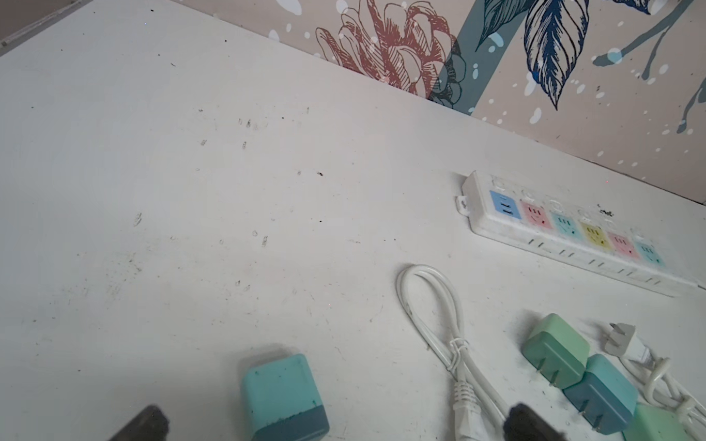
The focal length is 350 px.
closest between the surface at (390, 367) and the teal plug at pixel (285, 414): The teal plug at pixel (285, 414)
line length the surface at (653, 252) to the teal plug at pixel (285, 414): 501 millimetres
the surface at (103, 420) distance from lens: 181 millimetres
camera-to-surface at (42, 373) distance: 184 millimetres
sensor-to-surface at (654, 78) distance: 616 millimetres
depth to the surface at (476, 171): 434 millimetres
